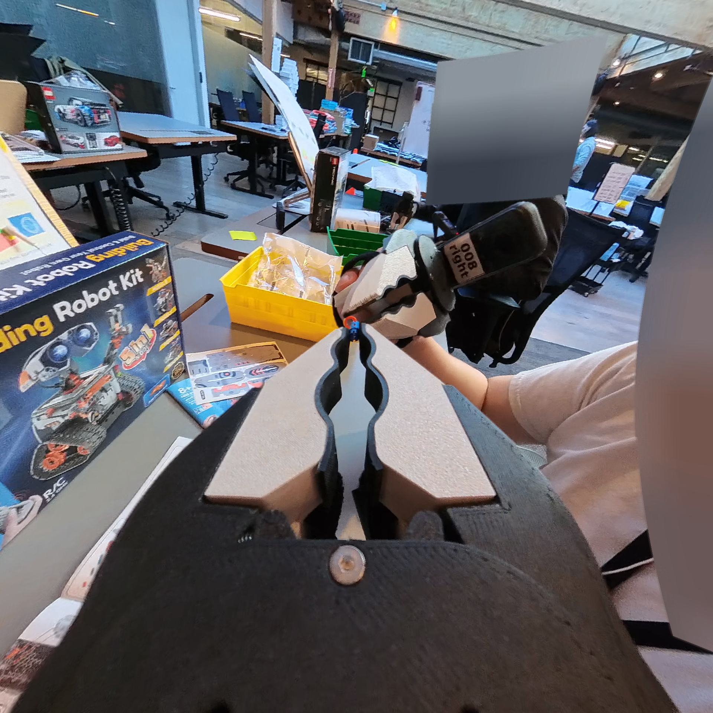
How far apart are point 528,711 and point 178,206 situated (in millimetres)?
3869

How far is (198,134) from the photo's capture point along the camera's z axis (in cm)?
241.4

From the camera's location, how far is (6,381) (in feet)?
0.82

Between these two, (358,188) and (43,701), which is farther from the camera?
(358,188)

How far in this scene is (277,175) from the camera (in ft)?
14.96

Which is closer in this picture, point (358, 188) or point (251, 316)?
point (251, 316)

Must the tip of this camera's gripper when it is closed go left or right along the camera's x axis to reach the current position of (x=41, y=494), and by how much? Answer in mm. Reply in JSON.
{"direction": "left", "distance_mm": 332}

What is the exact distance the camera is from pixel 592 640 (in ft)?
0.15

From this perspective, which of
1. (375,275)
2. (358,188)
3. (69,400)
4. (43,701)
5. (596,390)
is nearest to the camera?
(43,701)

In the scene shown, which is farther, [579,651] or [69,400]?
[69,400]

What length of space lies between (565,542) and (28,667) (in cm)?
40.0

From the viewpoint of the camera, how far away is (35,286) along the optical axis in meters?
0.26

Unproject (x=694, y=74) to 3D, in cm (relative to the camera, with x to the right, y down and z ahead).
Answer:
(527.9, -441.5, 467.6)

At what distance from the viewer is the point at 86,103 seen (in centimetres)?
150.4

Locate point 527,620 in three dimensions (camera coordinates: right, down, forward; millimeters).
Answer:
(25, 39, 44)

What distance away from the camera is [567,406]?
370 millimetres

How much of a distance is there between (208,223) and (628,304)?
15.787 ft

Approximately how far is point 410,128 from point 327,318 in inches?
141.55

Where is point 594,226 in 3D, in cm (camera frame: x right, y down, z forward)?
(91.8, -50.3, 115.5)

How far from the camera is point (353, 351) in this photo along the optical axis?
65.2 centimetres

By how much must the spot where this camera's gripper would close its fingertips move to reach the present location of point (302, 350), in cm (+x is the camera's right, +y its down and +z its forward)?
(-11.1, 0.2, 47.0)

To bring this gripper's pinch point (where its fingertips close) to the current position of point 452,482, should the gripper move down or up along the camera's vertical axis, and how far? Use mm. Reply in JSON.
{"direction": "down", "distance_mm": 43}

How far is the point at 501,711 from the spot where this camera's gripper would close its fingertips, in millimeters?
131

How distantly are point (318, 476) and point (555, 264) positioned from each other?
1.47 meters

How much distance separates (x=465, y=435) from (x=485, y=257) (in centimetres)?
22.8

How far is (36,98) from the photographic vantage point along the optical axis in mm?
1344

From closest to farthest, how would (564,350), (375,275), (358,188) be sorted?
(375,275) < (358,188) < (564,350)
